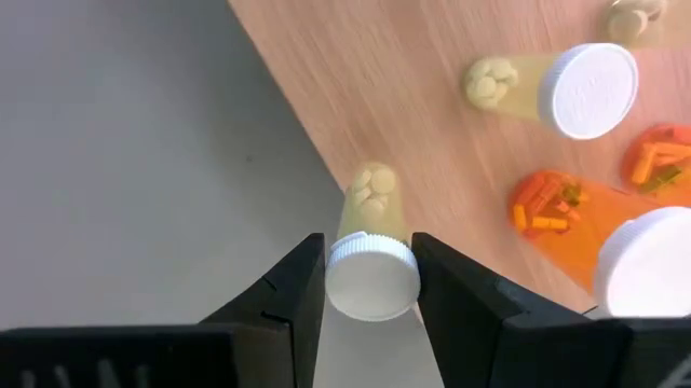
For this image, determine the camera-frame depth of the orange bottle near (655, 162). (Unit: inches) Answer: 6.6
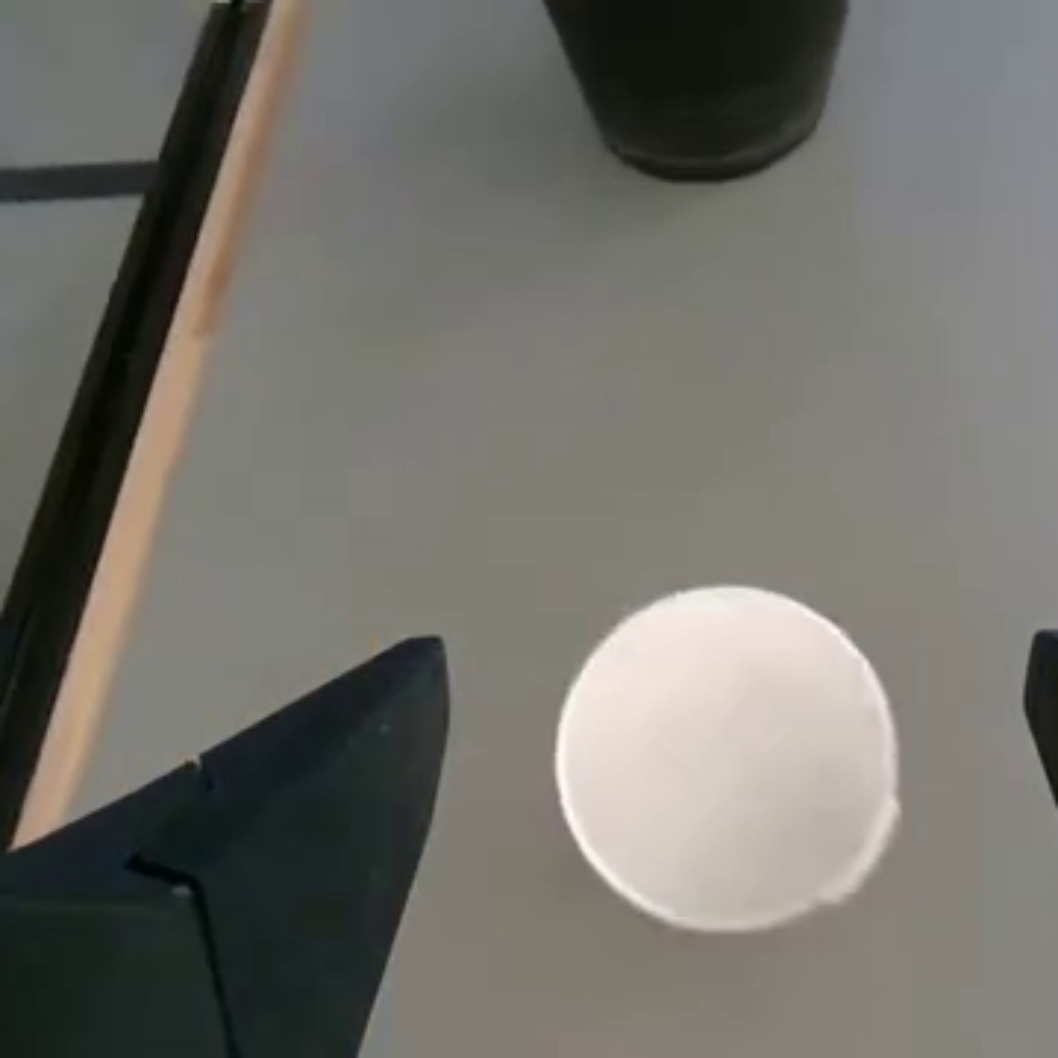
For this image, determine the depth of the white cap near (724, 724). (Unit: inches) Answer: 4.9
